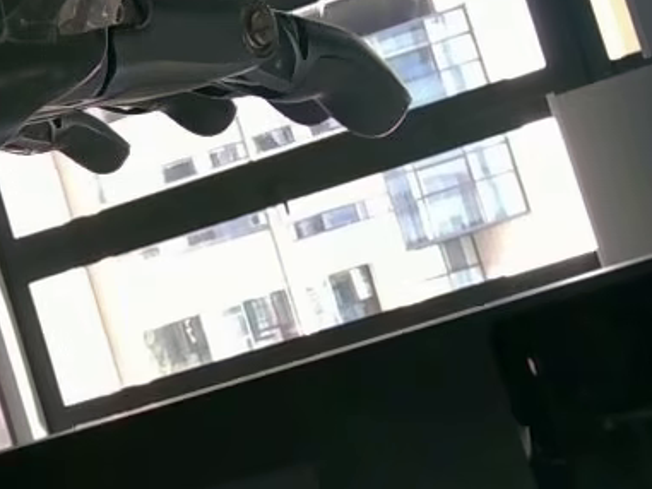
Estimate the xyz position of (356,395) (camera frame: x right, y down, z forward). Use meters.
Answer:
(0.014, 0.071, 0.349)

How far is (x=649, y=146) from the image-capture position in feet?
5.747

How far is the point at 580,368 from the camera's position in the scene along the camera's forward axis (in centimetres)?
35.2

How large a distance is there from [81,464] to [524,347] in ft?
0.712

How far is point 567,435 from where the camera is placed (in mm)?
348

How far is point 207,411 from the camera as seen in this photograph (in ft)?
1.138

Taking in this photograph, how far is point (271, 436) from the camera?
34.6 centimetres

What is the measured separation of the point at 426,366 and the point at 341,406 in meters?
0.043

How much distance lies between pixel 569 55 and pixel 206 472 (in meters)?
1.724

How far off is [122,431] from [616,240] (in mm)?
1556

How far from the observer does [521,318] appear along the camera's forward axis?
0.354 meters

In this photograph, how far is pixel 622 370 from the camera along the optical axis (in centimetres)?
35.3

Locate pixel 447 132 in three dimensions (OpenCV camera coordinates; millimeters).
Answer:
(289, -273, 1935)

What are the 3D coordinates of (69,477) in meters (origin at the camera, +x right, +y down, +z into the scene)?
(-0.126, 0.115, 0.341)

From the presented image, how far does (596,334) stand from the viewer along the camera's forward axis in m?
0.355

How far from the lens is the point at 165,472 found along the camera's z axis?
34.3 cm
